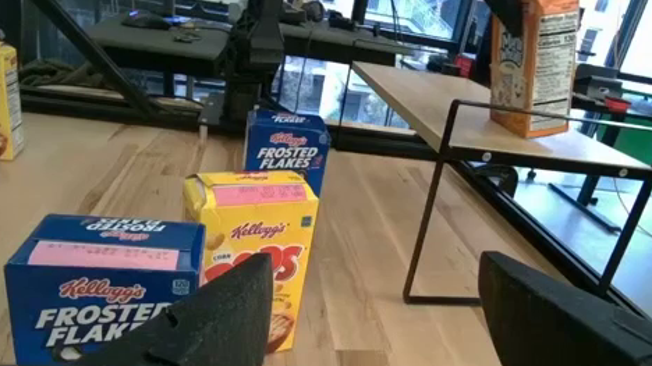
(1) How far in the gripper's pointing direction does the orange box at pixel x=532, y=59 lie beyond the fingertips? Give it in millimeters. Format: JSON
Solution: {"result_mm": 299}
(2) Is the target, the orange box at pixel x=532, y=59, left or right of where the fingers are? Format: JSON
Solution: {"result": "right"}
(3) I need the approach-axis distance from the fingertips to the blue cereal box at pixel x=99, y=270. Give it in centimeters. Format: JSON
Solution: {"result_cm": 6.0}
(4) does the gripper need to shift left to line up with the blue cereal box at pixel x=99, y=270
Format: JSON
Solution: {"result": true}
